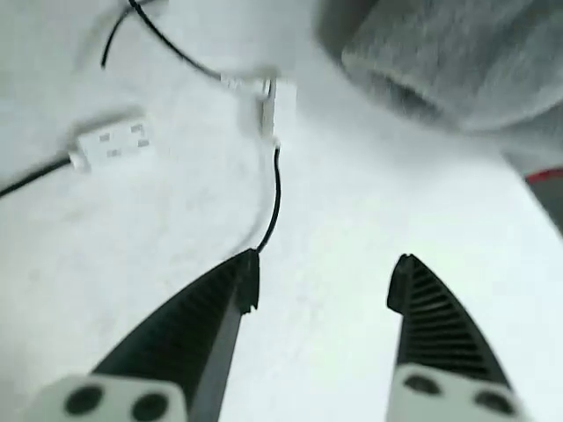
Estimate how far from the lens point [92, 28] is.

Roughly 298mm

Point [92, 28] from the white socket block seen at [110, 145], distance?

Roughly 88mm

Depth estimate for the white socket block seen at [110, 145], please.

Roughly 297mm

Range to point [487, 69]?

Roughly 265mm

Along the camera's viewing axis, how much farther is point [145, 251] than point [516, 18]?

Roughly 65mm

